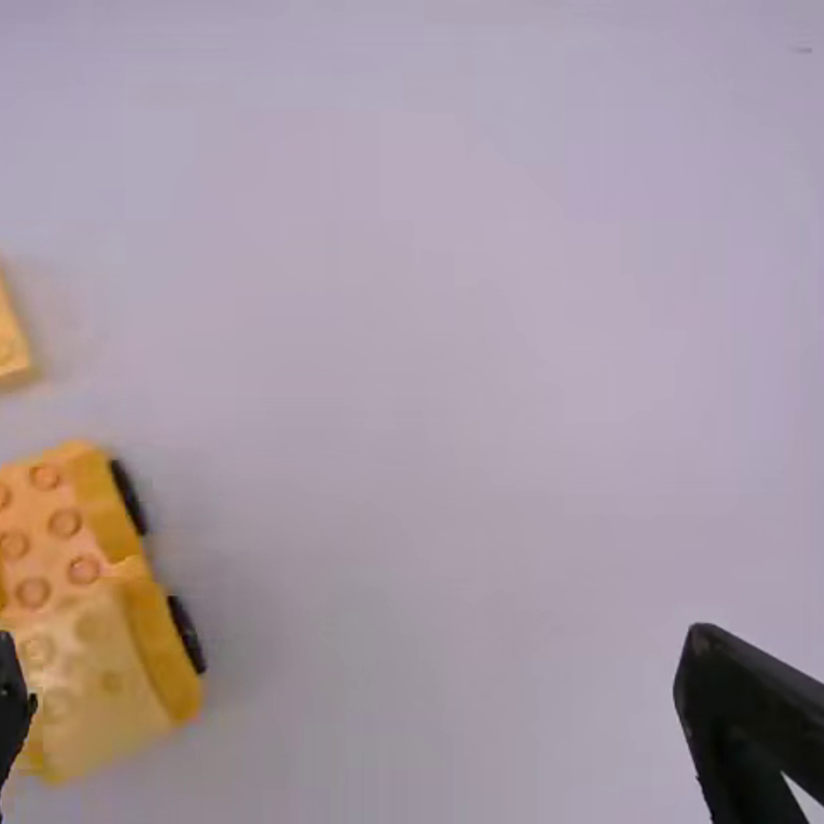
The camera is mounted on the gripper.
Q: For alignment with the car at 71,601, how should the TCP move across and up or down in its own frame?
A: left by 0.081 m, down by 0.059 m
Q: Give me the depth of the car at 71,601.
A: 0.194 m
